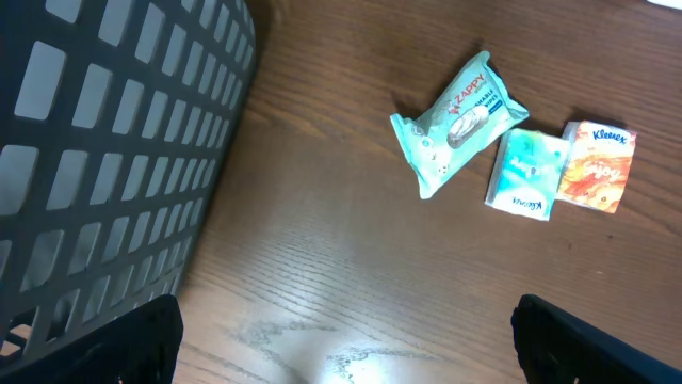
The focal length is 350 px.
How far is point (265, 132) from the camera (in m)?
0.35
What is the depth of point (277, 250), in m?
0.35
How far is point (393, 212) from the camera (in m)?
0.34
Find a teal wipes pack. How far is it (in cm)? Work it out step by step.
Location: (474, 112)
Edges: (407, 159), (506, 88)
Size in pixels = sqrt((506 - 407)**2 + (159 - 88)**2) = 122 px
Actual size ~ 10.3 cm
Depth = focal length * actual size / size in pixels = 350 * 10.3 / 122 = 29.5 cm
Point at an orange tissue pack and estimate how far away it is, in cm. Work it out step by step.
Location: (602, 143)
Edges: (583, 205), (603, 125)
Size in pixels = sqrt((603 - 583)**2 + (205 - 125)**2) = 82 px
Actual size ~ 7.1 cm
Depth = focal length * actual size / size in pixels = 350 * 7.1 / 82 = 30.3 cm
